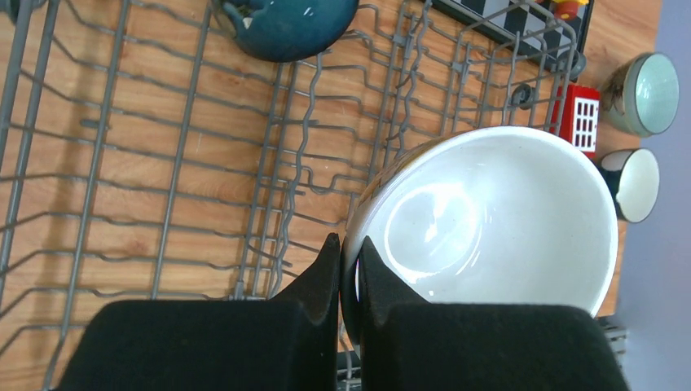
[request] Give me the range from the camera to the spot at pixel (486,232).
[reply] 17.6 cm
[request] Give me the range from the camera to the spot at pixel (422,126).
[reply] 41.0 cm
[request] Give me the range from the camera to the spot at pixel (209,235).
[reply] 31.9 cm
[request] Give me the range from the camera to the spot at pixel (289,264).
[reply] 35.3 cm
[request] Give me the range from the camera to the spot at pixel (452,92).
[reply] 42.0 cm
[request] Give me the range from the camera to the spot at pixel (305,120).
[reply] 34.6 cm
